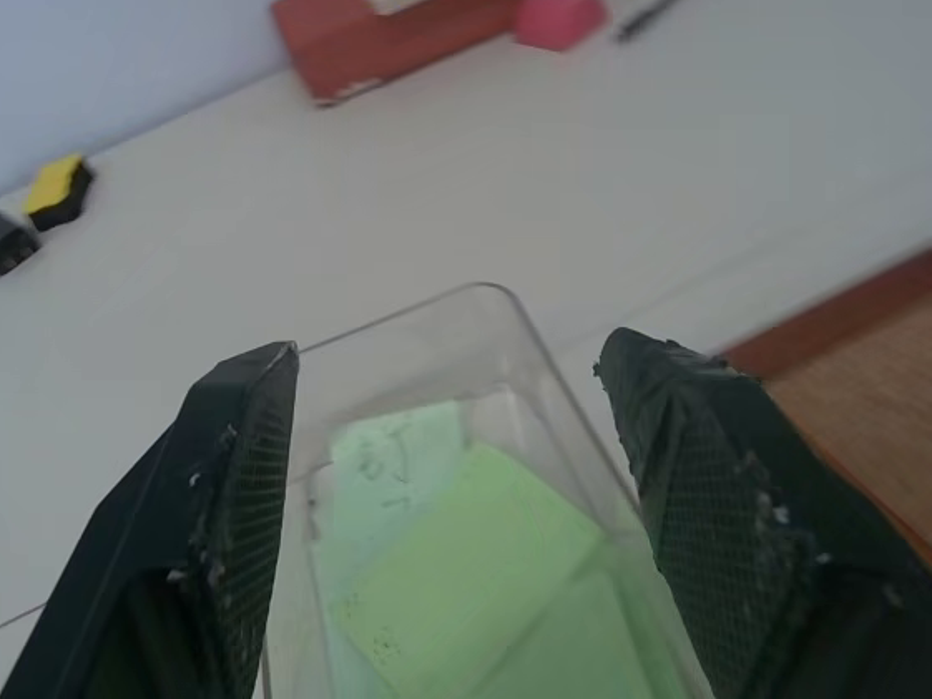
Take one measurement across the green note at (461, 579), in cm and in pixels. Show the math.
Actual size ≈ 4.9 cm
Endpoints: (407, 532), (522, 632)
Size in the image = √((522 − 407)² + (632 − 532)²) = 152 px
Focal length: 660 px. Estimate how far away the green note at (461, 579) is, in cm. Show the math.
Distance from the camera = focal length × actual size / size in the image = 660 × 4.9 / 152 = 21.3 cm
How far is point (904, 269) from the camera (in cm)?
23.8
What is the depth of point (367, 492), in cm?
23.9
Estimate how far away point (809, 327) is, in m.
0.234
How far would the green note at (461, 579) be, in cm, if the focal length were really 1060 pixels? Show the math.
Distance from the camera = focal length × actual size / size in the image = 1060 × 4.9 / 152 = 34.2 cm
